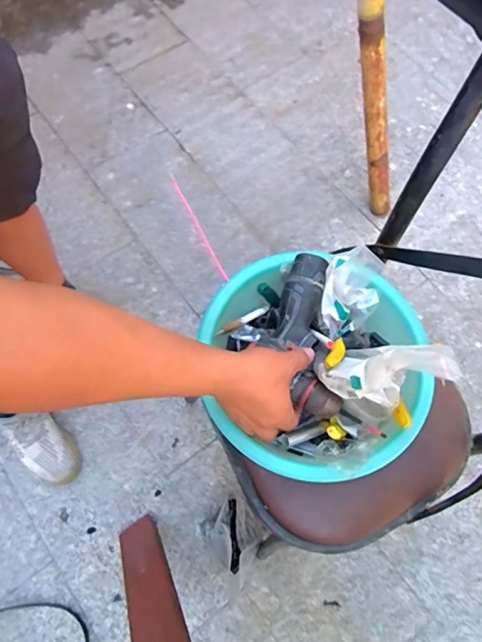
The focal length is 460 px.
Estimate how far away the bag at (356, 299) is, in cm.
63.8
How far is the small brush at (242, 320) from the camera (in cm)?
67.0
